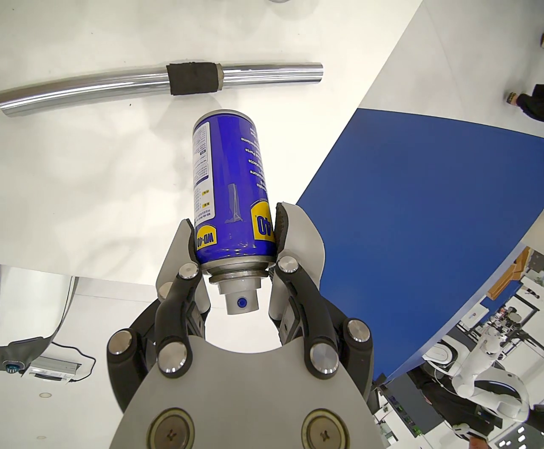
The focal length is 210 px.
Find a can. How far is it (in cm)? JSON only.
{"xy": [226, 170], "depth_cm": 11.1}
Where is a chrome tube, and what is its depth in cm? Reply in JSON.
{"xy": [106, 83], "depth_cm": 12.5}
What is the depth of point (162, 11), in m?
0.122
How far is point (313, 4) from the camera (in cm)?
15.2
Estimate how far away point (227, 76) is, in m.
0.146
